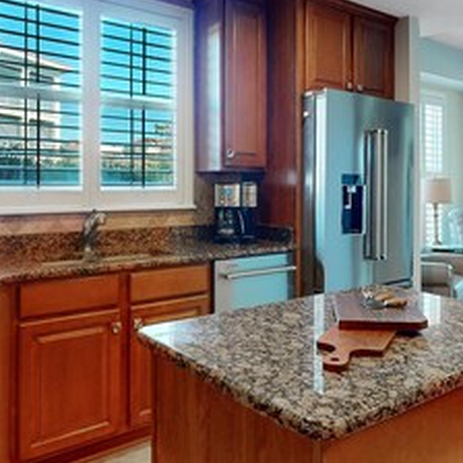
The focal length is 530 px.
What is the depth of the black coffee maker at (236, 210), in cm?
342.2
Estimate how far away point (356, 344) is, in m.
1.175
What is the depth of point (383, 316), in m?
1.345
